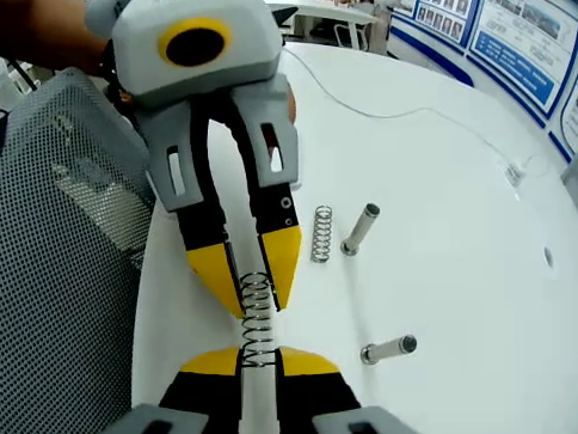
The depth of the pin at (362, 227) is 7.4 inches.
The depth of the spot at (136, 187) is 9.2 inches.
The depth of the spot at (51, 212) is 5.2 inches.
The depth of the spot at (231, 228) is 8.7 inches.
The depth of the spot at (355, 63) is 20.8 inches.
